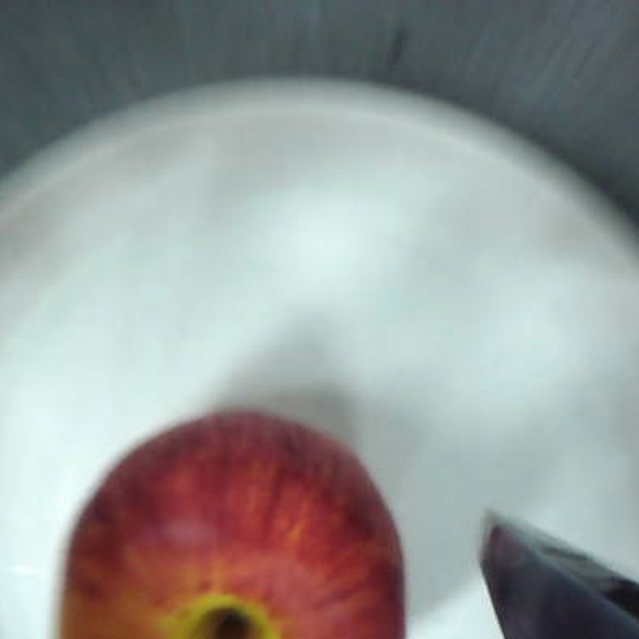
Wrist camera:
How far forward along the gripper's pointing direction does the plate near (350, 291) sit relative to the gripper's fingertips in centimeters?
Roughly 5.6 cm.
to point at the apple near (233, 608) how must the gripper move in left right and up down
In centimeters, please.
0.0 cm right / 0.8 cm down.
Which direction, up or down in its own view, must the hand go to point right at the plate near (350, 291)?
Up.
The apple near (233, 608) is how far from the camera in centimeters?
Roughly 12.5 cm.
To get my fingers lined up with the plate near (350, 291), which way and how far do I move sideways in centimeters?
2.8 cm right.
